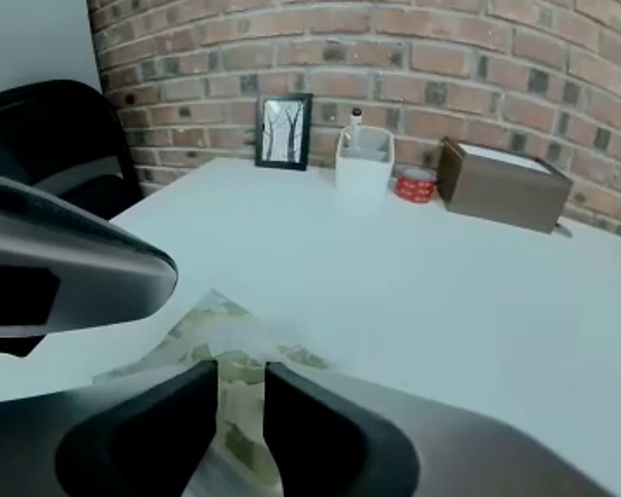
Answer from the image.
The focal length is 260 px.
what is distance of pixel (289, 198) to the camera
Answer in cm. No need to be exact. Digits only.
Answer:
40
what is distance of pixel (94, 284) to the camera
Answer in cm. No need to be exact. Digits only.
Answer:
6
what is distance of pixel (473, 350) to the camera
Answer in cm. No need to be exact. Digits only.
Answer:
20
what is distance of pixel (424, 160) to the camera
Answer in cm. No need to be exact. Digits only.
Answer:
47
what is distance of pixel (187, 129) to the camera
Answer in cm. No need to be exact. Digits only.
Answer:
53
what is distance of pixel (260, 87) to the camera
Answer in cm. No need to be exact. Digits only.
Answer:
45
